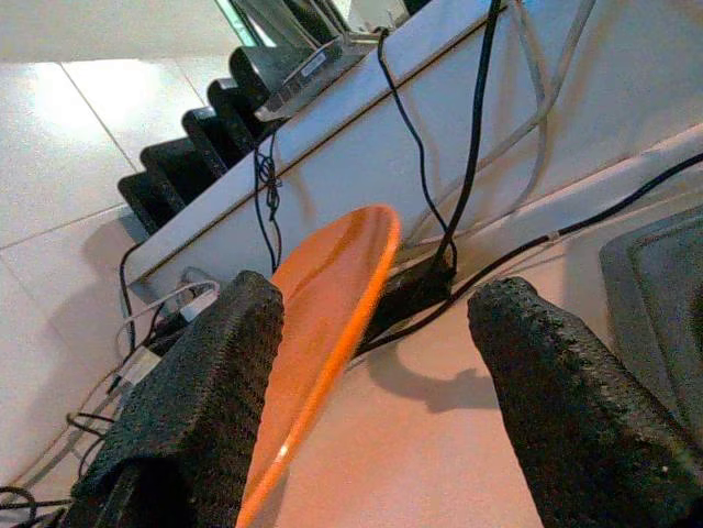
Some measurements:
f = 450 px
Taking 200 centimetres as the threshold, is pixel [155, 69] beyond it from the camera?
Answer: no
